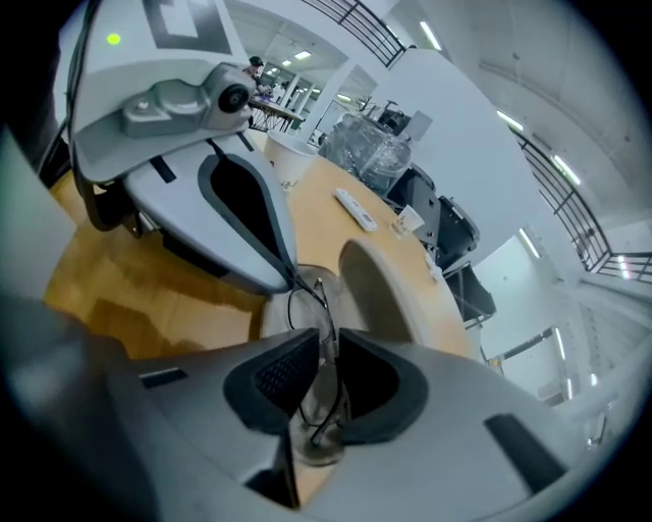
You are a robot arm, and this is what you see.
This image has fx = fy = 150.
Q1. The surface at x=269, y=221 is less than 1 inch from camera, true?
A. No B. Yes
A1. A.

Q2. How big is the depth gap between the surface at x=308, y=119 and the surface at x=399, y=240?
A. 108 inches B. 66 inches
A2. A.

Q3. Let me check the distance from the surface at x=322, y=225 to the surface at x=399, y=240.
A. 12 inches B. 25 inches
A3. A.

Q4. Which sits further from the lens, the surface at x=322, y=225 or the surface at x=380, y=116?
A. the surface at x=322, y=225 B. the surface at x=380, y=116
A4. B.

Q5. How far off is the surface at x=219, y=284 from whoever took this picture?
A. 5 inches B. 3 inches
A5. A.

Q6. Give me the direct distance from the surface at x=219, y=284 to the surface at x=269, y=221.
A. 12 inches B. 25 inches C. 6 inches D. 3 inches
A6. D.

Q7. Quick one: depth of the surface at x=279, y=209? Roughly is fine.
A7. 4 inches.

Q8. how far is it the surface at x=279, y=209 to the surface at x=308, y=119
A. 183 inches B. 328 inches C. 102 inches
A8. A.

